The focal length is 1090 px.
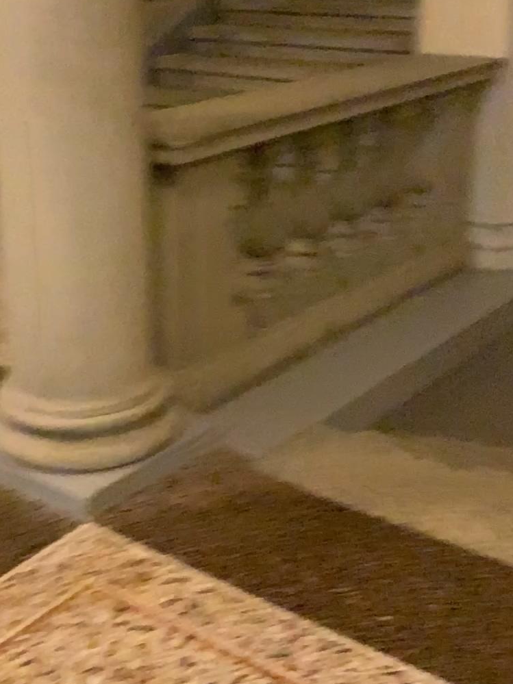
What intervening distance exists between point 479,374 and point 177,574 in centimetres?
216

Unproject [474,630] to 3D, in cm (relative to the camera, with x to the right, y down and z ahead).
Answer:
(46, 60, 237)

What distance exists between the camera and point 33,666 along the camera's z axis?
7.38ft

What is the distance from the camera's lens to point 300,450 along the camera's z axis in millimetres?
3101

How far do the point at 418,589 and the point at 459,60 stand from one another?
2.47 meters

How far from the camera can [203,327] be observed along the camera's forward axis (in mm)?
3244

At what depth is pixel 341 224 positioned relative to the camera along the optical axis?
3847mm

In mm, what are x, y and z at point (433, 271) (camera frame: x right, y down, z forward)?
(704, -283, 4361)

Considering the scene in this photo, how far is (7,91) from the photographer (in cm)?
260

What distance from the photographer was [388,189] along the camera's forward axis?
13.1 feet

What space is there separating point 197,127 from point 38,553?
3.97ft

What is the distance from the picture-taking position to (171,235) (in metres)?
3.04

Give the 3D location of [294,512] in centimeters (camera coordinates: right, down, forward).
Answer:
(10, 43, 281)

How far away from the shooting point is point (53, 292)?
109 inches

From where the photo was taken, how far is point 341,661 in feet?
7.47
